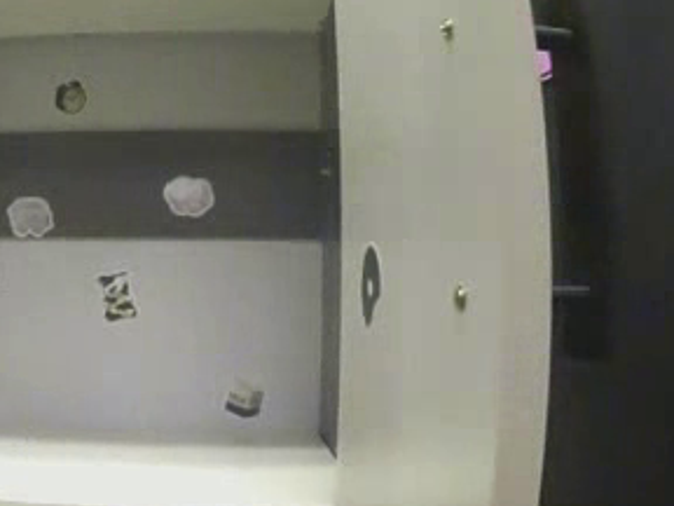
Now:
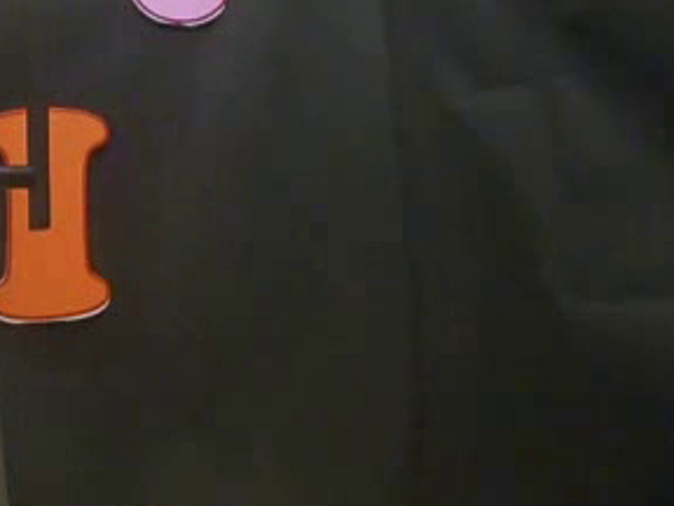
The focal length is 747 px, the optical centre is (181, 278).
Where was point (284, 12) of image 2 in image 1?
[621, 70]
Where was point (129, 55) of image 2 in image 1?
hidden
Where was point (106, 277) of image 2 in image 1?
hidden
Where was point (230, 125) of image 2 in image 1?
[582, 189]
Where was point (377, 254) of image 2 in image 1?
out of view
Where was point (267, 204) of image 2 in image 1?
[618, 274]
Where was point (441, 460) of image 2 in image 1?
out of view
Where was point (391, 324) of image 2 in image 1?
out of view
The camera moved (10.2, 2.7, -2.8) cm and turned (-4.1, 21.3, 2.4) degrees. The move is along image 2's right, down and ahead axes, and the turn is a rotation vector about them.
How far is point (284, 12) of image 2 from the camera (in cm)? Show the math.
Match in image 1: (621, 70)
Lens distortion: too large to triangulate
Depth ≈ 108.9 cm
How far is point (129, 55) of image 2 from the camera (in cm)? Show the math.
Match in image 1: hidden, so can't triangulate
Depth ≈ 101.9 cm
